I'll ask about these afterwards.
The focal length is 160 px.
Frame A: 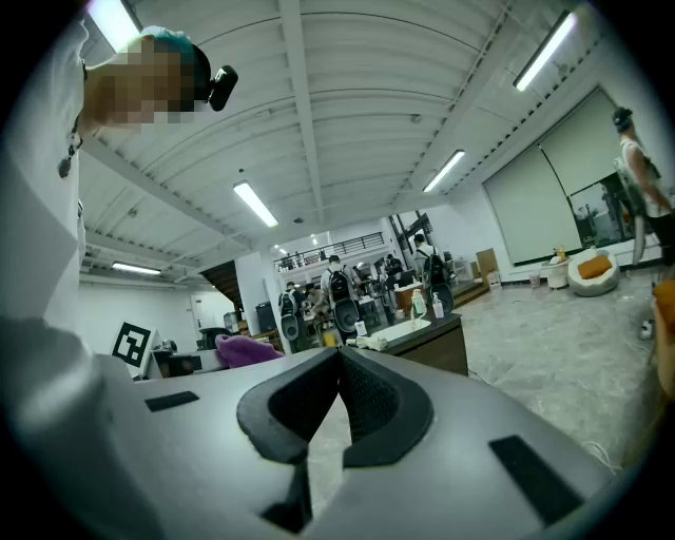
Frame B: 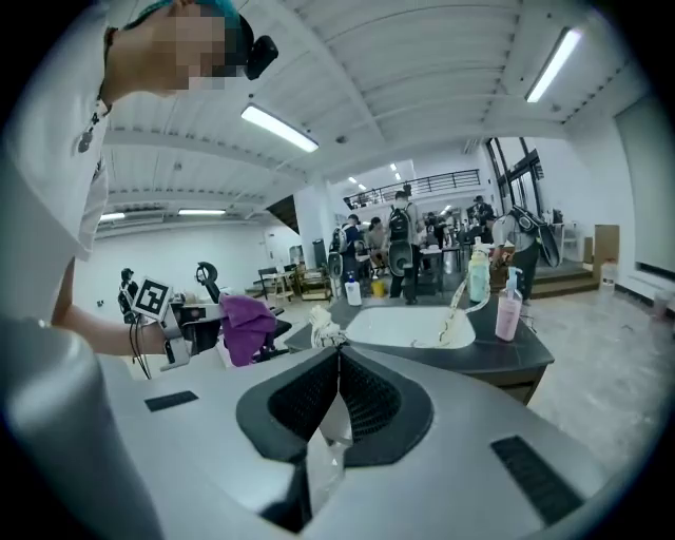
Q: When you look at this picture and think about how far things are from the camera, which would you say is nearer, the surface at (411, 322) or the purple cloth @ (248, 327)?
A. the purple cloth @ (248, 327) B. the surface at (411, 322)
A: A. the purple cloth @ (248, 327)
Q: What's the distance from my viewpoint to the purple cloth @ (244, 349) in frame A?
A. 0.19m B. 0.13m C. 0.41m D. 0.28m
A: A. 0.19m
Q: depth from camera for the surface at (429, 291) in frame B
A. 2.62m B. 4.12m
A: A. 2.62m
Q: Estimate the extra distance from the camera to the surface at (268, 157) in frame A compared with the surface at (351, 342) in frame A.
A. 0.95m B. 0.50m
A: B. 0.50m
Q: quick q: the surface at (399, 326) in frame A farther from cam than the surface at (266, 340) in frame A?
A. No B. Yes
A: A. No
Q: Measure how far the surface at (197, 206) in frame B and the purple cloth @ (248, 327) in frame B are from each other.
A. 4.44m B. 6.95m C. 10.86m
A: A. 4.44m
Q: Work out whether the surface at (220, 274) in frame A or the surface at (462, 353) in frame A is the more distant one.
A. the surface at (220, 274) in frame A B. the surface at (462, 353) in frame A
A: A. the surface at (220, 274) in frame A
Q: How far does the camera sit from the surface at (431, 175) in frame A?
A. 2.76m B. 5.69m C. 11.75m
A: A. 2.76m
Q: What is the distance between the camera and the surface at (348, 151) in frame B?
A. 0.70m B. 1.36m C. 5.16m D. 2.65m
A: D. 2.65m
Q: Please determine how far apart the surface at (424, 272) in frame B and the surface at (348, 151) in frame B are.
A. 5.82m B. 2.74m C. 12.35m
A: B. 2.74m
